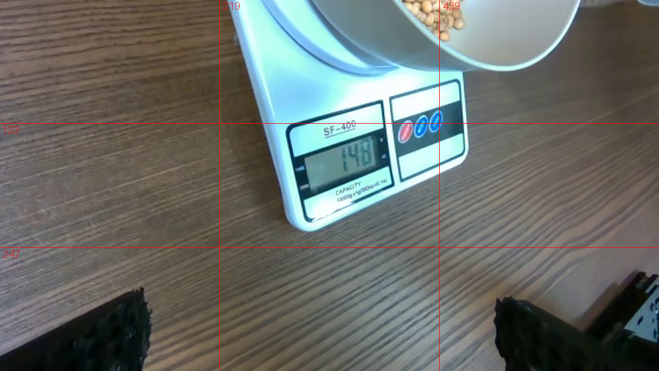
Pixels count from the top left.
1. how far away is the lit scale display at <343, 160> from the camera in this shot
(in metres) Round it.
0.21 m or so.
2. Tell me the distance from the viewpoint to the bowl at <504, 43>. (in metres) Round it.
Depth: 0.19 m.
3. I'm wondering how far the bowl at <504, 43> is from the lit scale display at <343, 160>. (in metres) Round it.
Roughly 0.10 m in a straight line.
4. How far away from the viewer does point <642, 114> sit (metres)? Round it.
That's 0.47 m.
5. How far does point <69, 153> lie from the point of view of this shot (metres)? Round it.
I'd say 0.16 m.
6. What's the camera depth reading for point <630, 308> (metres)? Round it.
0.43 m, roughly.
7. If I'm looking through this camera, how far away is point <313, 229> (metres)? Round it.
That's 0.21 m.
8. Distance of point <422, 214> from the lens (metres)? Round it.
0.28 m.
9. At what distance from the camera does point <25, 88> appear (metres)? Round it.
Approximately 0.15 m.
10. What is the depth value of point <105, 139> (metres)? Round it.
Looks like 0.17 m.
